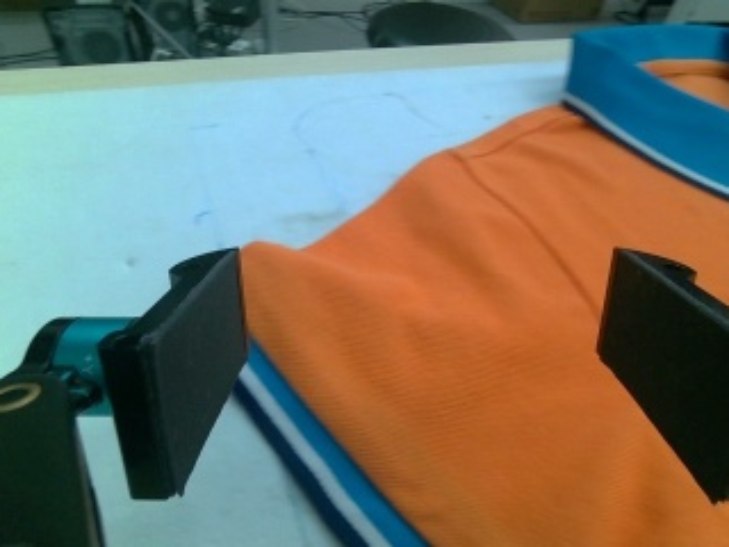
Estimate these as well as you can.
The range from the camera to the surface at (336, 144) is 0.253 meters.
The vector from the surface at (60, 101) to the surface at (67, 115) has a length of 0.014 meters.
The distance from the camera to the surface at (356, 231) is 0.206 meters.
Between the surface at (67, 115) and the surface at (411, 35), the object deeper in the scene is the surface at (411, 35).
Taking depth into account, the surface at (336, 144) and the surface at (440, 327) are 0.127 meters apart.
